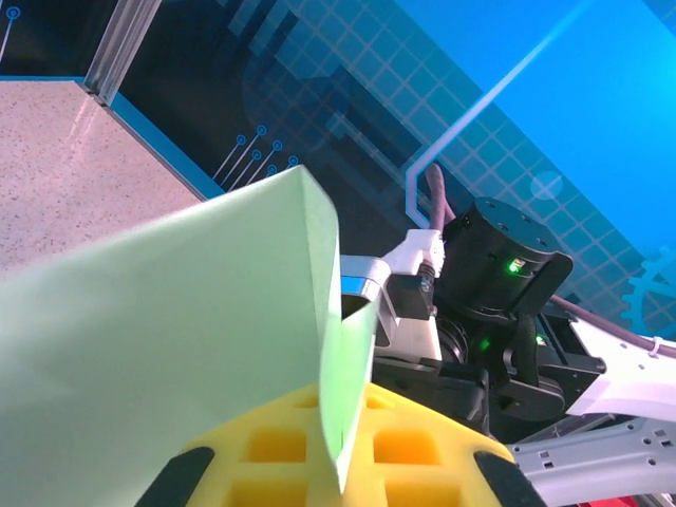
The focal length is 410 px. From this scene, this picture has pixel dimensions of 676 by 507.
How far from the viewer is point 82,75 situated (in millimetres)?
700

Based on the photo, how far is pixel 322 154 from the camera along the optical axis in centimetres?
68.4

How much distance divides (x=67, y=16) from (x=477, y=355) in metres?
0.717

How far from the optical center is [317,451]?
0.062 metres

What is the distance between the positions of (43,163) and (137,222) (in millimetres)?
130

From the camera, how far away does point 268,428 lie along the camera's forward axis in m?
0.068

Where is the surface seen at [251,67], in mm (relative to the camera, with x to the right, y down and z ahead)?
(-139, -300, 662)

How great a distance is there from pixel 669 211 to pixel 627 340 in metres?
0.361

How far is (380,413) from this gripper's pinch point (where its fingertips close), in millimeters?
22

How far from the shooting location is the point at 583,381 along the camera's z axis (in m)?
0.275

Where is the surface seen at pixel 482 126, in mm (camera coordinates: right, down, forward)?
(208, -183, 590)

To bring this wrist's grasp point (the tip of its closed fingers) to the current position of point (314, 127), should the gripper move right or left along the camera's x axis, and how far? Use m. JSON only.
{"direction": "left", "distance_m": 0.040}

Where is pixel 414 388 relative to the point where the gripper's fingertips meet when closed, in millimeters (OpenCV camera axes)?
(35, 29, 100)

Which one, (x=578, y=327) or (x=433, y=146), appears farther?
(x=433, y=146)

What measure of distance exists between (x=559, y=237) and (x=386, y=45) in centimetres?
38.1

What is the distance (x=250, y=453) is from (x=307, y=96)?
2.145 ft

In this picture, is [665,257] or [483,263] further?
[665,257]

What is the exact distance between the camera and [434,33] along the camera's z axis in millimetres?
567

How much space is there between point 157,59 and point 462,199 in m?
0.563

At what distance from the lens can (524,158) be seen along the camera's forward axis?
23.19 inches

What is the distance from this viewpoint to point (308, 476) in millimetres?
55

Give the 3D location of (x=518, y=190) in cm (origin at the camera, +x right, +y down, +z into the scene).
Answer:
(26.7, -9.2, 60.7)

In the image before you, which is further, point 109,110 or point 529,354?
point 109,110

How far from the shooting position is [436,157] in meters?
0.630

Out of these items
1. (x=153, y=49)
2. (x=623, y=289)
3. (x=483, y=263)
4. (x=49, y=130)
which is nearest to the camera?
(x=483, y=263)

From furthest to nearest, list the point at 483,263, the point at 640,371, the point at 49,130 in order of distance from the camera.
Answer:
1. the point at 49,130
2. the point at 640,371
3. the point at 483,263

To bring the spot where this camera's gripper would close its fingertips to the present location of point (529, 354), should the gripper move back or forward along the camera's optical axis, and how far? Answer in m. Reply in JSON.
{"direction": "forward", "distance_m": 0.163}
